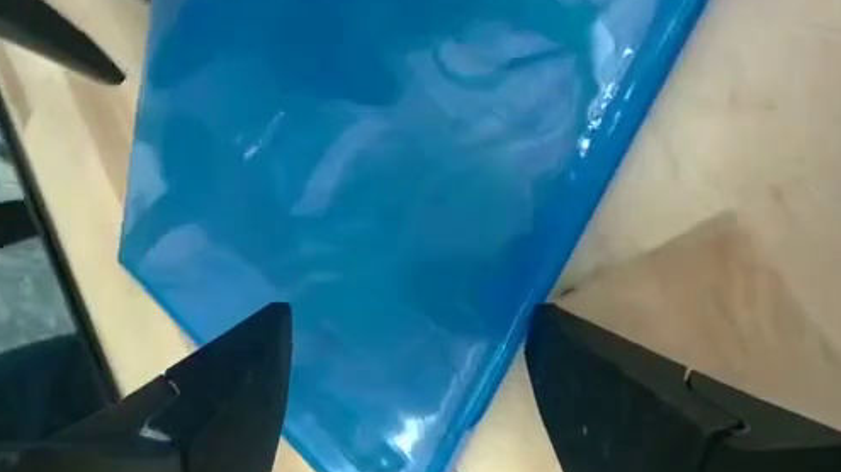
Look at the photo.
Give me the in-plane correction for aiming the gripper at the blue case at x=401, y=80.
=> Left 3 mm and up 46 mm.
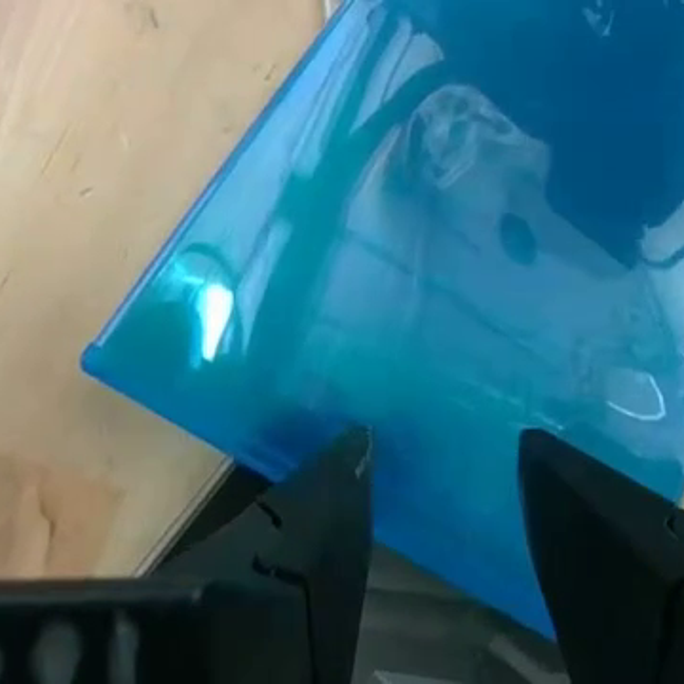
Give me the in-plane correction for aiming the gripper at the blue case at x=462, y=266.
=> Right 5 mm and up 25 mm.
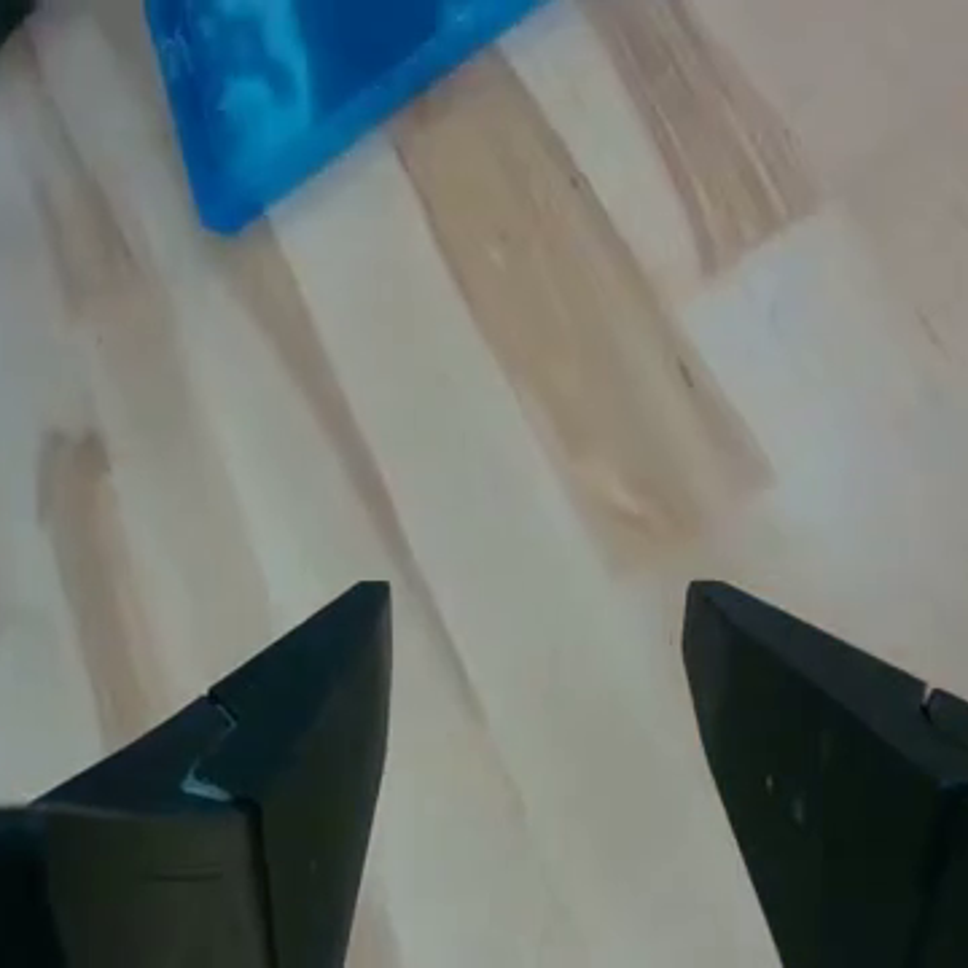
Give me the in-plane correction for aiming the gripper at the blue case at x=291, y=71.
=> Left 69 mm and up 82 mm.
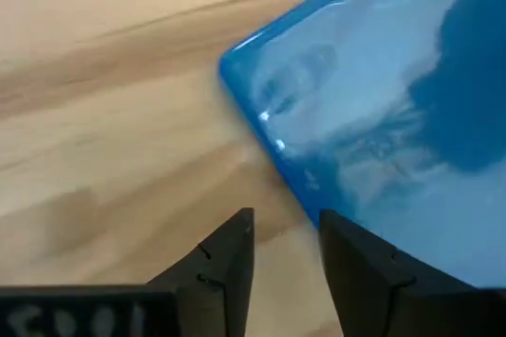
Give me the in-plane correction for aiming the gripper at the blue case at x=396, y=88.
=> Right 43 mm and up 44 mm.
